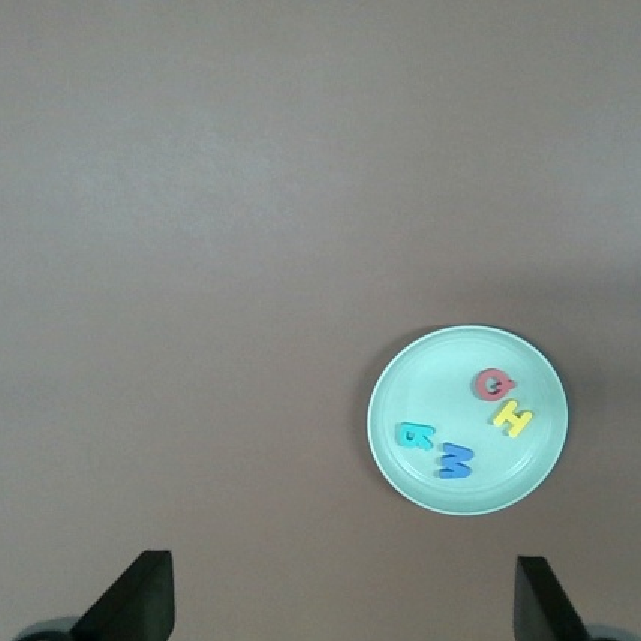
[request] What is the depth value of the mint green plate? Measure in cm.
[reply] 61
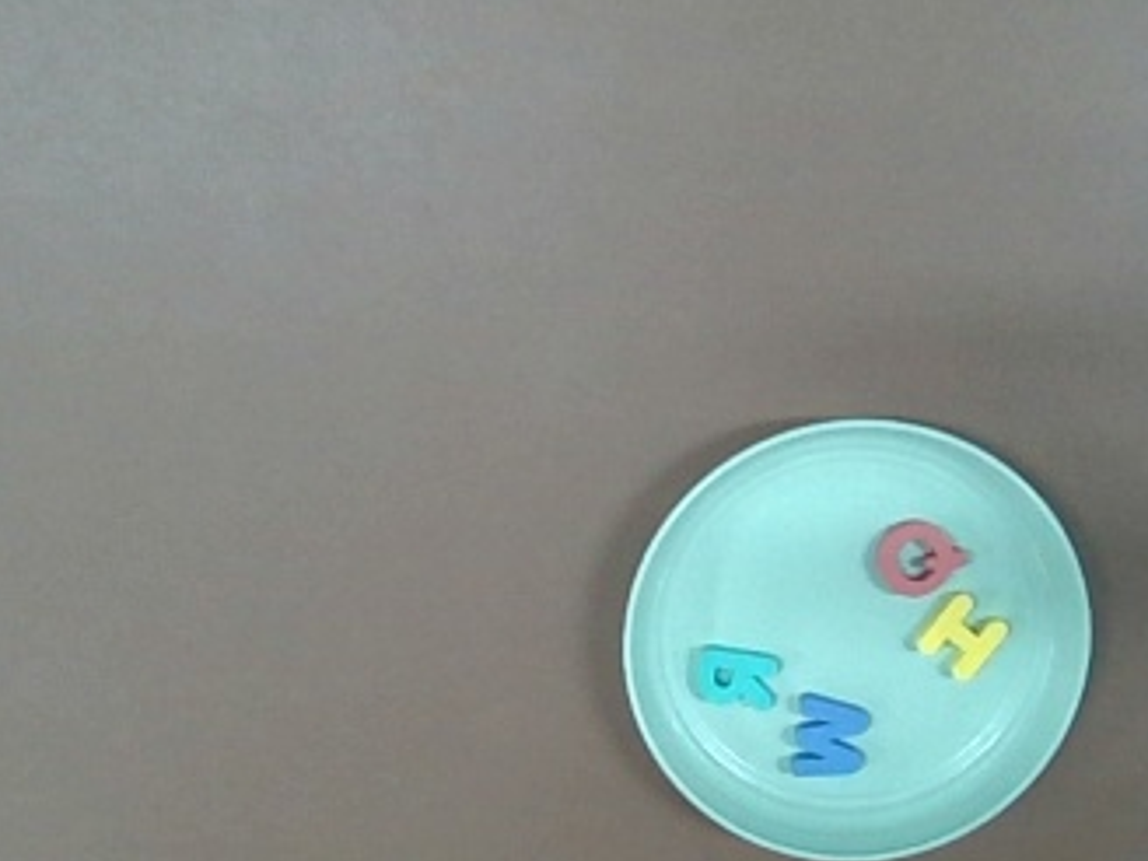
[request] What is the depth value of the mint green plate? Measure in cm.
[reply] 61
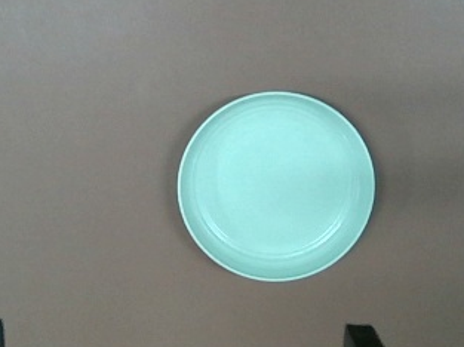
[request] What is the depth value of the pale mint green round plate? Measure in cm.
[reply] 60
